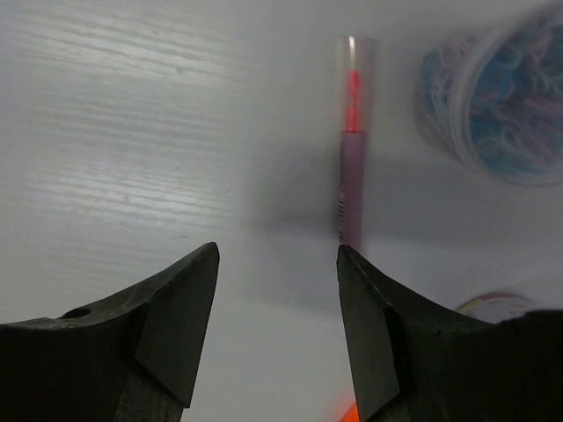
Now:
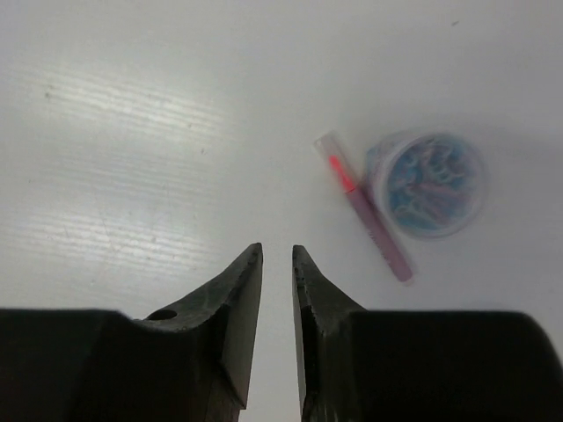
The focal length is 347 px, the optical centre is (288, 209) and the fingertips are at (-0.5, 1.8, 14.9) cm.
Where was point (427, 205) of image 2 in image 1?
[530, 134]
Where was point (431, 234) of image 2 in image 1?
[531, 181]
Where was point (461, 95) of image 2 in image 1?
out of view
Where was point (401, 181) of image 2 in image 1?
[490, 97]
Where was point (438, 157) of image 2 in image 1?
[556, 51]
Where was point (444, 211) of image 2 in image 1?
[554, 144]
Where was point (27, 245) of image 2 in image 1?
out of view
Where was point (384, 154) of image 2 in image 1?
[459, 56]
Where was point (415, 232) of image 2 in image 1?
[508, 178]
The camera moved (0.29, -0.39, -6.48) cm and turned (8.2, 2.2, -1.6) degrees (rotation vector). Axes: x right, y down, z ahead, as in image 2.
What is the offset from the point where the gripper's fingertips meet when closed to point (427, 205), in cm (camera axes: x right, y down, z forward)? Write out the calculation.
Match in image 1: (530, 134)
Lens distortion: small
Corrected for the turn = (530, 134) rotated by (-8.2, -2.2, 1.6) degrees = (508, 192)
Shift in x = 508 - 427 = 81 px
Pixels from centre = 508 - 288 = 220 px
Depth = (focal length * move right - pixels from centre * move ahead) / shift = (347 * 0.29 - 220 * (-6.48)) / 81 = (100.63 - (-1425.6)) / 81 = 1526.23 / 81 = 18.8 cm
Right of the camera = (x - centre x) * depth / focal length = (427 - 288) * 18.8 / 347 = 7.5 cm
Down from the camera = (y - centre y) * depth / focal length = (205 - 209) * 18.8 / 347 = -0.2 cm
From the fingertips = (right, down, depth) - fingertips = (7.5, -0.2, 18.8) - (-0.5, 1.8, 14.9) = (8.0, -2.0, 3.9) cm
Between the fingers? no
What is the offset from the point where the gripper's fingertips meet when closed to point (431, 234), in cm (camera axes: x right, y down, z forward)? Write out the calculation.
Match in image 1: (531, 181)
Lens distortion: small
Corrected for the turn = (531, 181) rotated by (-8.2, -2.2, 1.6) degrees = (512, 237)
Shift in x = 512 - 431 = 81 px
Pixels from centre = 512 - 288 = 224 px
Depth = (focal length * move right - pixels from centre * move ahead) / shift = (347 * 0.29 - 224 * (-6.48)) / 81 = (100.63 - (-1451.52)) / 81 = 1552.15 / 81 = 19.2 cm
Right of the camera = (x - centre x) * depth / focal length = (431 - 288) * 19.2 / 347 = 7.9 cm
Down from the camera = (y - centre y) * depth / focal length = (234 - 209) * 19.2 / 347 = 1.4 cm
From the fingertips = (right, down, depth) - fingertips = (7.9, 1.4, 19.2) - (-0.5, 1.8, 14.9) = (8.4, -0.4, 4.3) cm
Between the fingers? no
